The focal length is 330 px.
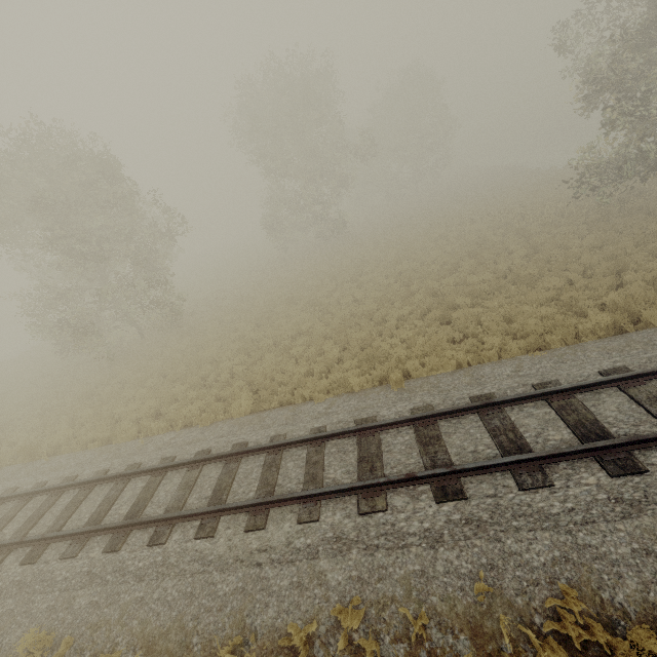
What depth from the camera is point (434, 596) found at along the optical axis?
4.68 metres

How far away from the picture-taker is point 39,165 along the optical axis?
15.3m

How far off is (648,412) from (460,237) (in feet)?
55.0

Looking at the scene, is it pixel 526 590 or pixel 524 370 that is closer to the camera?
pixel 526 590

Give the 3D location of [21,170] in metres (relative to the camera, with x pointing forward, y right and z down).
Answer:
(14.48, -13.56, -6.95)

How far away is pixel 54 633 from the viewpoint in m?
5.68

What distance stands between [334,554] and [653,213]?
21002 mm

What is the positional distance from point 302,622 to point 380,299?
12.2 meters

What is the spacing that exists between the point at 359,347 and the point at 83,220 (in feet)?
49.8

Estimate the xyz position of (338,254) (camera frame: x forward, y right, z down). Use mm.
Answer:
(27688, 822, -6273)

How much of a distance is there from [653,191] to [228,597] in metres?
26.2

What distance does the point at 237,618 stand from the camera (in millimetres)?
5184

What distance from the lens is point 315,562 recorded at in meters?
5.59

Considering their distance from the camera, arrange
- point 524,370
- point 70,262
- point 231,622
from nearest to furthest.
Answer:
1. point 231,622
2. point 524,370
3. point 70,262

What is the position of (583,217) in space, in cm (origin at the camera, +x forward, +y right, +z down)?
(1761, 1367, -597)

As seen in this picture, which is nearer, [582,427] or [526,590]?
[526,590]

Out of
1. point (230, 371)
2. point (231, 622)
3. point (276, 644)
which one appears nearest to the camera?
point (276, 644)

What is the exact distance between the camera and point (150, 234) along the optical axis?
19109 millimetres

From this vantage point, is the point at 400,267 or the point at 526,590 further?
the point at 400,267

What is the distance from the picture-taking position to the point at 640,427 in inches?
231

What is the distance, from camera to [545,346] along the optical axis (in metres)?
9.31

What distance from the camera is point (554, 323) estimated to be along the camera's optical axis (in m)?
9.67
